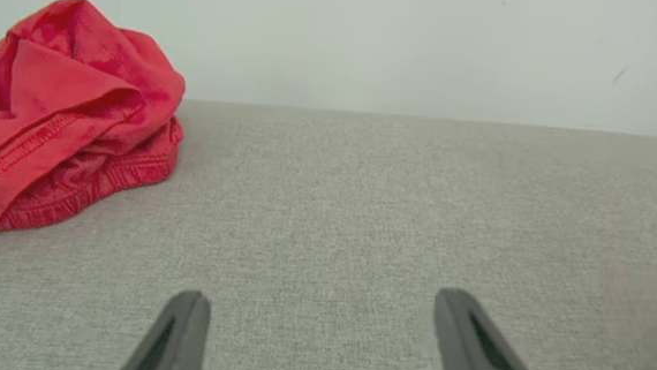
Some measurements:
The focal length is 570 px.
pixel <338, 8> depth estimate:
597 millimetres
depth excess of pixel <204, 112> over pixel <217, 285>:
178 millimetres
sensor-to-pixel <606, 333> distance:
237 millimetres
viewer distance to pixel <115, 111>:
295 millimetres
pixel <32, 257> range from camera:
262 millimetres
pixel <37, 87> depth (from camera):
301 millimetres
